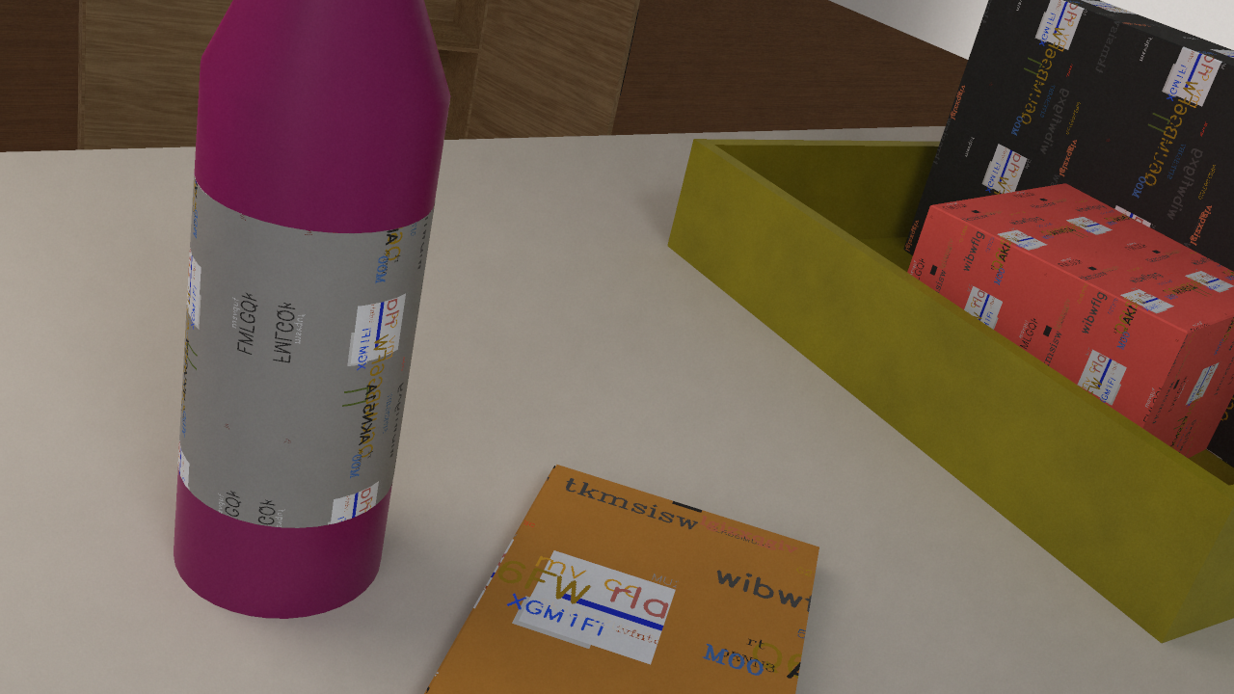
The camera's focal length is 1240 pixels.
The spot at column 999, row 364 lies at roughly 0.60 m from the camera.
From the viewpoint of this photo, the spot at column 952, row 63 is 5.83 m away.
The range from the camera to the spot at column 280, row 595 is 0.43 m.
